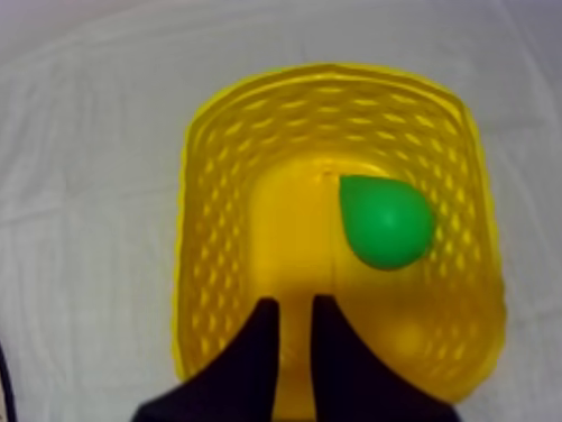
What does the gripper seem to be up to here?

Picking or placing an object

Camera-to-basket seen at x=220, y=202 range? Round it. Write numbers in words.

Twenty-nine centimetres.

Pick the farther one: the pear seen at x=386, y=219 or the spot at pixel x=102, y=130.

The spot at pixel x=102, y=130.

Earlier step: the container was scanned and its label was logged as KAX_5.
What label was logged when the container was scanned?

KAX_5

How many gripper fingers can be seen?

Two

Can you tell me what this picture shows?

A dark two-fingered gripper is over a yellow basket with a rounded green object inside, resting on a pale cloth.

